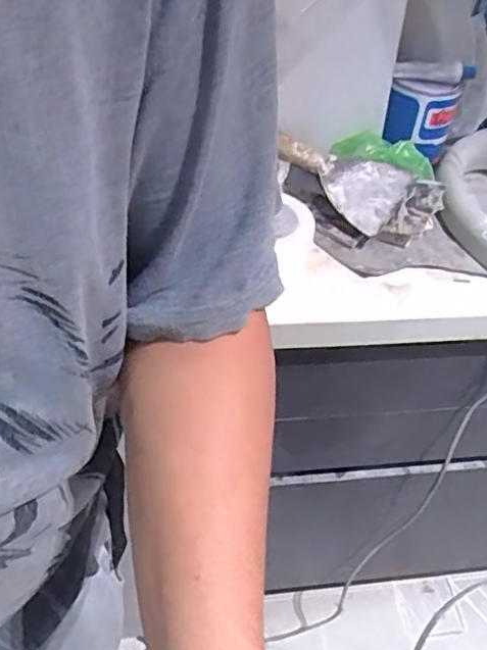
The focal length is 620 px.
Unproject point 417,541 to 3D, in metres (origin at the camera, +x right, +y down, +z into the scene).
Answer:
(0.316, 0.393, 1.112)

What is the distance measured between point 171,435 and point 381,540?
88.7cm

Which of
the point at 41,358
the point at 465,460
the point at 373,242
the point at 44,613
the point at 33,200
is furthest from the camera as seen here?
the point at 465,460

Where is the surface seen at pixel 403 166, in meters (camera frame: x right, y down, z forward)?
(0.210, -0.207, 0.798)

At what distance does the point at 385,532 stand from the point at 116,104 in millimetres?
992

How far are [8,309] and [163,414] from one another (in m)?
0.101

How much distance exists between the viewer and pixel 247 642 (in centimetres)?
26.2

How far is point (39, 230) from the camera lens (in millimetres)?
230

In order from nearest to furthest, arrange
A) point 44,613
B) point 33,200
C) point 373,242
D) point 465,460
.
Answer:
point 33,200, point 44,613, point 373,242, point 465,460

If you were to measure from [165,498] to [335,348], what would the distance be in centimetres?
44.9

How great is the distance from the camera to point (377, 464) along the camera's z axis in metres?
0.894

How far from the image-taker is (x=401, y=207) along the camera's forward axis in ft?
2.470

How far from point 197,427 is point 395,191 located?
556 mm

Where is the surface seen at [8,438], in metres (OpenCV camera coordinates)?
(-0.109, 0.052, 0.289)

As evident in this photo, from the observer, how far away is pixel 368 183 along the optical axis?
77.1 centimetres

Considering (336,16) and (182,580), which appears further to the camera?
(336,16)

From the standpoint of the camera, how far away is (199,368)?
318 millimetres

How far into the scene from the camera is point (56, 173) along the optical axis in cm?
22.2

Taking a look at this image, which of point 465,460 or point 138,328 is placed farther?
point 465,460

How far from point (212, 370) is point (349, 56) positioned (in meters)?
0.599

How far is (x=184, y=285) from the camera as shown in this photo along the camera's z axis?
0.325m

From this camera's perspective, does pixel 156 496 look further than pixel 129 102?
Yes

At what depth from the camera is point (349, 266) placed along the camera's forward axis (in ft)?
2.355
